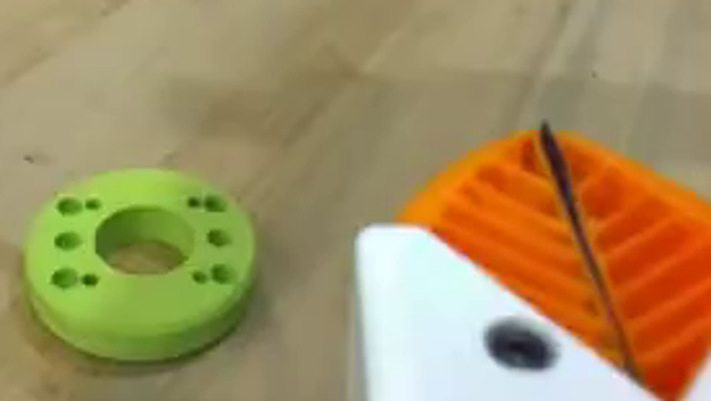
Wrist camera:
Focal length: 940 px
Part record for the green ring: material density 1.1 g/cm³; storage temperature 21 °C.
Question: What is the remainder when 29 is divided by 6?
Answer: The remainder is 5.

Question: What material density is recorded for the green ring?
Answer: 1.1 g/cm³

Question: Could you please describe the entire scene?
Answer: A bright green, ring-shaped part with a large central opening and several smaller holes lies on a brownish, wood-like surface. At the right, an orange ribbed finger with a dark strip along it and a white piece bearing a dark round spot extend into view. The remainder of the surface is largely bare.

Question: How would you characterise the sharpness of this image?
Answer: Somewhat soft and blurry.

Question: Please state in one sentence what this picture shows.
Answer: The picture shows a green ring-shaped part with several holes resting on a wooden-looking surface, beside an orange ribbed gripper finger with a white mount.

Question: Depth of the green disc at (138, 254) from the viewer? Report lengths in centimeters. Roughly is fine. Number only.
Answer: 38

